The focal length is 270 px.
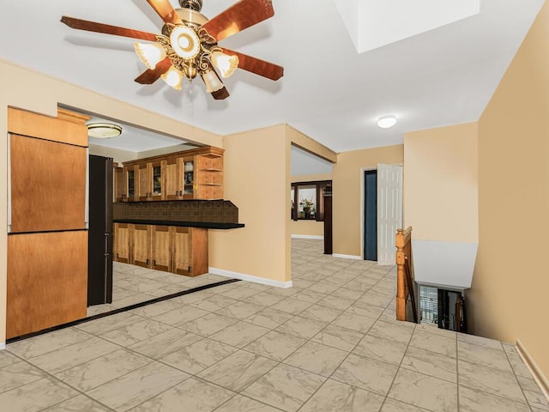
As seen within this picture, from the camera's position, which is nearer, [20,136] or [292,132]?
[20,136]

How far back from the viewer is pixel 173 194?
5.03 m

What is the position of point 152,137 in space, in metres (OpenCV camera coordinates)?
(-2.41, -1.34, 5.23)

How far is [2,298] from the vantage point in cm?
225

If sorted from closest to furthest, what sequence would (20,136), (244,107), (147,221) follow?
1. (20,136)
2. (244,107)
3. (147,221)

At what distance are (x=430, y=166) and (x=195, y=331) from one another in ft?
14.1

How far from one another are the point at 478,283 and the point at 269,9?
4.78 meters

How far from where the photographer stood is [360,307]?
3.21m

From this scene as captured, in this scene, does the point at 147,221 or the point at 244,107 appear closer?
the point at 244,107

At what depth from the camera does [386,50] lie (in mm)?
2172

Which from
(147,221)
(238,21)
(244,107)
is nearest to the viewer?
(238,21)

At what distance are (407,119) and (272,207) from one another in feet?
7.93

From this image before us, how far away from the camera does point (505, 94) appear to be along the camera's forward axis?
2680 millimetres

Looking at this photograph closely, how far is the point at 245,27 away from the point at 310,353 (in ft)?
7.71

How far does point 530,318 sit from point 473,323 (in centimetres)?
267

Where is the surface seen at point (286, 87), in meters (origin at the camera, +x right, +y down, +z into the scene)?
(0.12, -1.27, 2.86)

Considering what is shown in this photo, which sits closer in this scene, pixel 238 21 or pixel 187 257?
pixel 238 21

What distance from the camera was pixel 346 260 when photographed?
598 centimetres

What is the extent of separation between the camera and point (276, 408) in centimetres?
158

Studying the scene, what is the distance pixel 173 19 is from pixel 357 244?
18.3ft

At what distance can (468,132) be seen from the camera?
4.18 m

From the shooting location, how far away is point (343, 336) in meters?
2.48

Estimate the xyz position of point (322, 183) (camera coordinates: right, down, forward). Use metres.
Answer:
(1.76, -0.84, 9.81)
